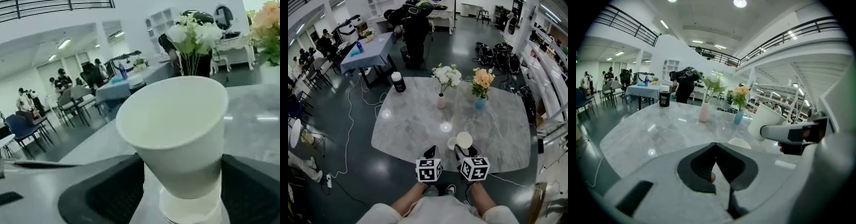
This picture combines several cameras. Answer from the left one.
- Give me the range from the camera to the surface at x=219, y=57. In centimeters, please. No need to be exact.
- The surface at x=219, y=57 sits about 287cm away.
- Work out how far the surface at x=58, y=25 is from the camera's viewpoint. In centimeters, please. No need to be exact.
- Roughly 357cm.
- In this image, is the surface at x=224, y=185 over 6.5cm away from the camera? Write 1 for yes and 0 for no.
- 1
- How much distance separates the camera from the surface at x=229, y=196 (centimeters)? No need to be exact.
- 8cm or so.
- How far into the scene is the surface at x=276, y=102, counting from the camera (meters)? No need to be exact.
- I'd estimate 0.33m.
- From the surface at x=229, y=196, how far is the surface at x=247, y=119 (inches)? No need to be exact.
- About 14in, straight-line.
